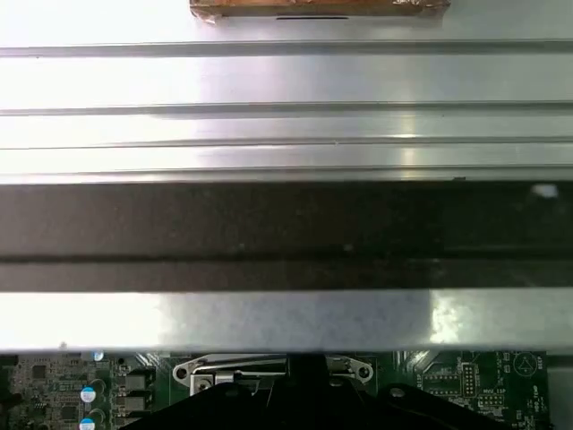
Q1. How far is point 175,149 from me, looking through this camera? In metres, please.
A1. Estimated at 0.220 metres.

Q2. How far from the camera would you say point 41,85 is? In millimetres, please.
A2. Estimated at 218 millimetres.

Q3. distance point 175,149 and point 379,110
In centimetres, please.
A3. Roughly 12.9 centimetres.

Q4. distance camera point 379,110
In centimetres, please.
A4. Its depth is about 22.0 centimetres.

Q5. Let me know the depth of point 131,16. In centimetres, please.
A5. About 21.8 centimetres from the camera.

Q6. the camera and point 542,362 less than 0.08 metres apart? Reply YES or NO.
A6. NO

